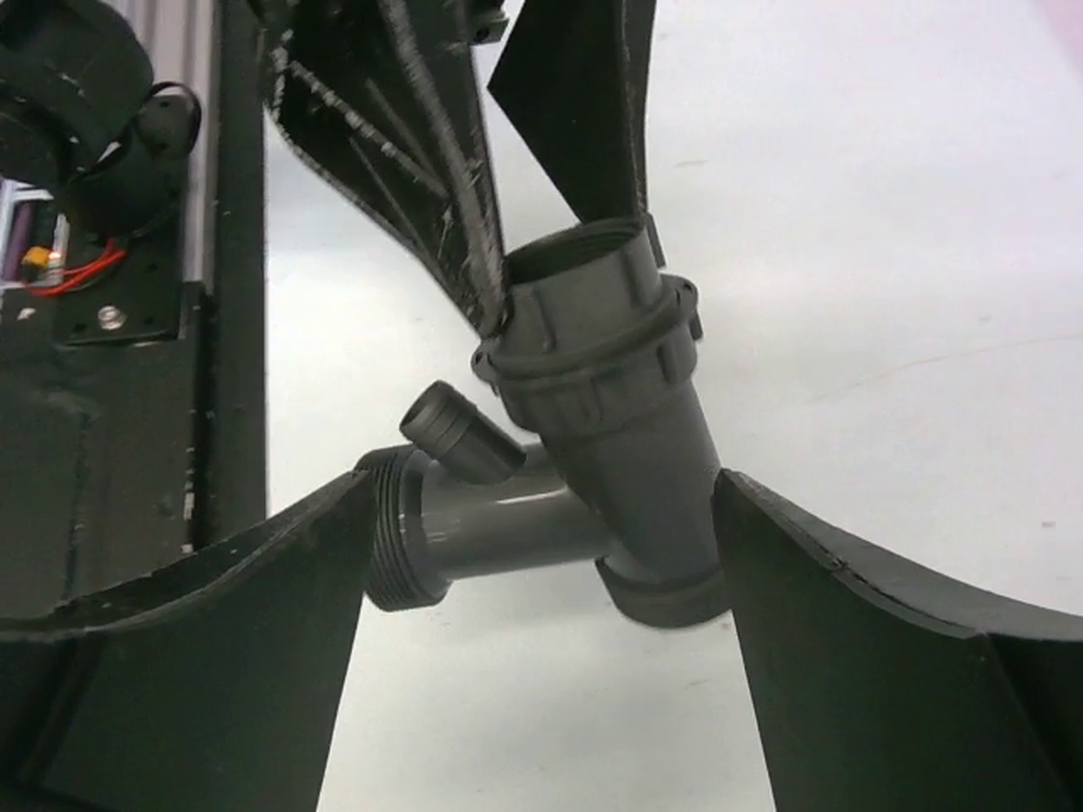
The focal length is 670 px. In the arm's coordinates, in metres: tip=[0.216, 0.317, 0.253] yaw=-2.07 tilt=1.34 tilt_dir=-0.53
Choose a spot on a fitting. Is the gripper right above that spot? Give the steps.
Fitting: at (660, 457)
Where the gripper would land: (518, 546)
Gap right in the image ≈ 0.040 m
Gap up in the image ≈ 0.019 m
Image right, in the arm's axes = (cos(yaw), sin(yaw)) = (cos(-2.07), sin(-2.07)) = (-0.479, -0.878)
Image up, in the arm's axes = (-sin(yaw), cos(yaw)) = (0.878, -0.479)
Move = gap right × image right + gap up × image up = 0.040 × (-0.479, -0.878) + 0.019 × (0.878, -0.479) = (-0.002, -0.044) m
Goal = tip + move = (0.216, 0.317) + (-0.002, -0.044) = (0.214, 0.273) m
Distance to move = √((-0.002)² + (-0.044)²) = 0.044 m
Lined up (within 0.02 m)? 0.044 ≥ 0.02, so no
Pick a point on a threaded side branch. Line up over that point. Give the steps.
Threaded side branch: at (401, 528)
Where the gripper would land: (518, 546)
Gap right in the image ≈ -0.036 m
Gap up in the image ≈ 0.005 m
Image right, in the arm's axes = (cos(yaw), sin(yaw)) = (cos(-2.07), sin(-2.07)) = (-0.479, -0.878)
Image up, in the arm's axes = (-sin(yaw), cos(yaw)) = (0.878, -0.479)
Move = gap right × image right + gap up × image up = -0.036 × (-0.479, -0.878) + 0.005 × (0.878, -0.479) = (0.022, 0.029) m
Goal = tip + move = (0.216, 0.317) + (0.022, 0.029) = (0.238, 0.346) m
Distance to move = √(0.022² + 0.029²) = 0.036 m
Lined up before moving (within 0.02 m)? 0.036 ≥ 0.02, so no
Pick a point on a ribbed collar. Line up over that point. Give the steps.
Ribbed collar: at (593, 347)
Where the gripper would land: (518, 546)
Gap right in the image ≈ 0.016 m
Gap up in the image ≈ 0.037 m
Image right, in the arm's axes = (cos(yaw), sin(yaw)) = (cos(-2.07), sin(-2.07)) = (-0.479, -0.878)
Image up, in the arm's axes = (-sin(yaw), cos(yaw)) = (0.878, -0.479)
Move = gap right × image right + gap up × image up = 0.016 × (-0.479, -0.878) + 0.037 × (0.878, -0.479) = (0.025, -0.032) m
Goal = tip + move = (0.216, 0.317) + (0.025, -0.032) = (0.241, 0.285) m
Distance to move = √(0.025² + (-0.032)²) = 0.041 m
Lined up before moving (within 0.02 m)? 0.041 ≥ 0.02, so no
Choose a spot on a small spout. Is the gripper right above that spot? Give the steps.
Small spout: at (461, 432)
Where the gripper would land: (518, 546)
Gap right in the image ≈ -0.018 m
Gap up in the image ≈ 0.028 m
Image right, in the arm's axes = (cos(yaw), sin(yaw)) = (cos(-2.07), sin(-2.07)) = (-0.479, -0.878)
Image up, in the arm's axes = (-sin(yaw), cos(yaw)) = (0.878, -0.479)
Move = gap right × image right + gap up × image up = -0.018 × (-0.479, -0.878) + 0.028 × (0.878, -0.479) = (0.033, 0.002) m
Goal = tip + move = (0.216, 0.317) + (0.033, 0.002) = (0.249, 0.319) m
Distance to move = √(0.033² + 0.002²) = 0.033 m
Lined up (within 0.02 m)? 0.033 ≥ 0.02, so no
